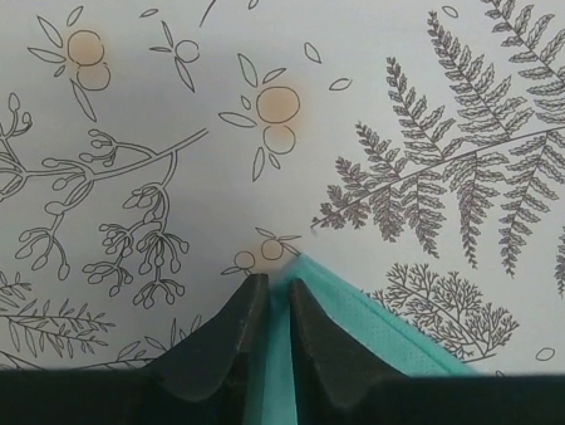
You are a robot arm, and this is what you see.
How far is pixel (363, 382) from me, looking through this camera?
0.071 meters, roughly.
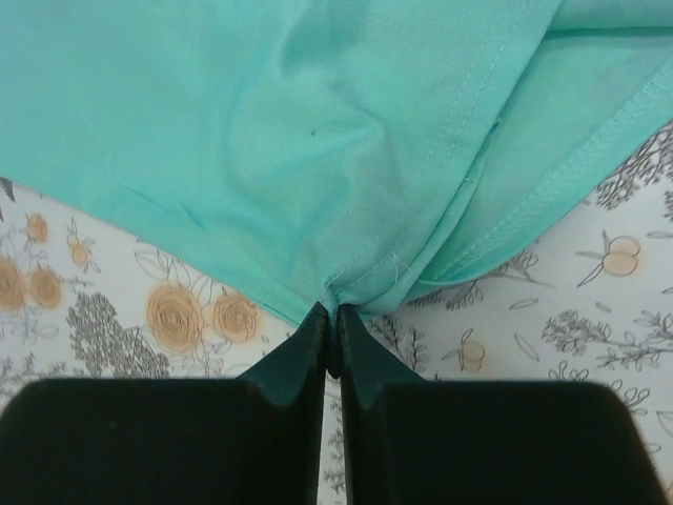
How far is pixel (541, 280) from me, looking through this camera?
0.163 meters, roughly.
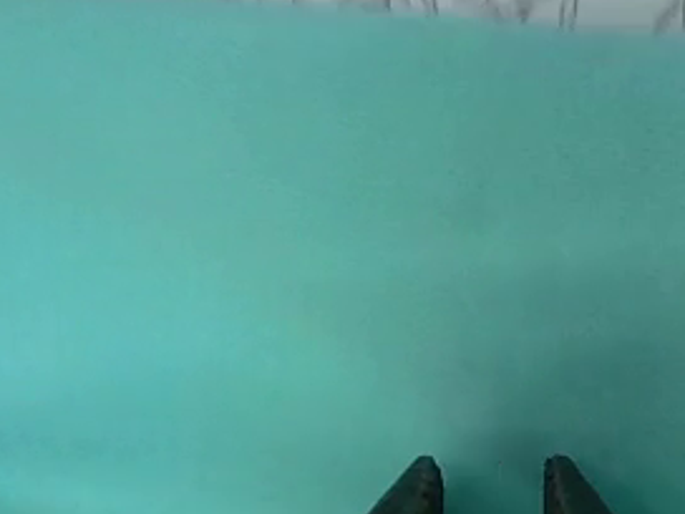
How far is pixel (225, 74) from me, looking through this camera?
0.157 meters, roughly.
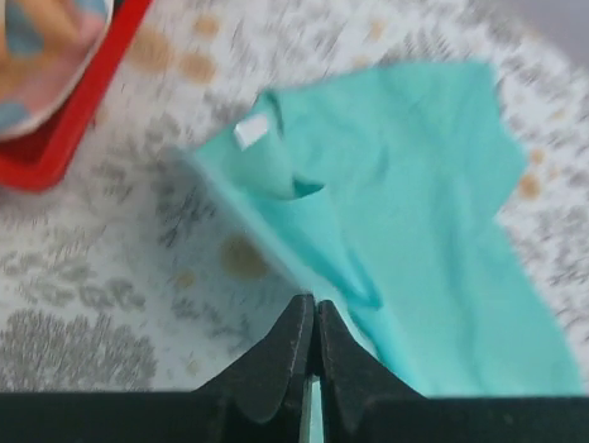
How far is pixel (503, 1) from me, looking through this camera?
0.555 meters, roughly.
